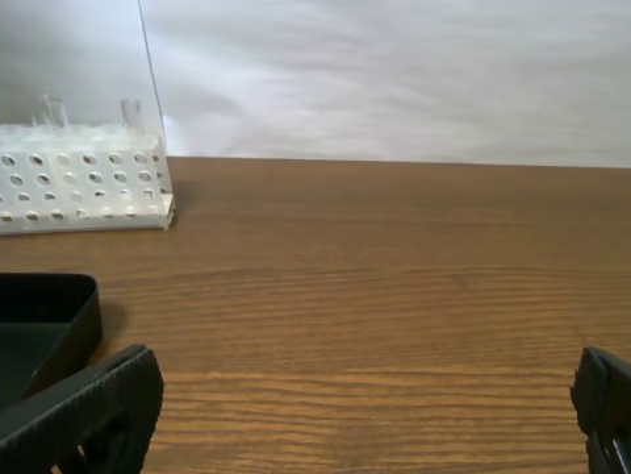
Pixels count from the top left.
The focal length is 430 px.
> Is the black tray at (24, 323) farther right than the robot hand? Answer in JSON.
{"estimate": false}
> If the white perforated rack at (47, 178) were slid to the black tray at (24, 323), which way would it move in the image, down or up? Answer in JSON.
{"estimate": "down"}
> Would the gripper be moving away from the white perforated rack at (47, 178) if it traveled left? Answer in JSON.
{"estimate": false}
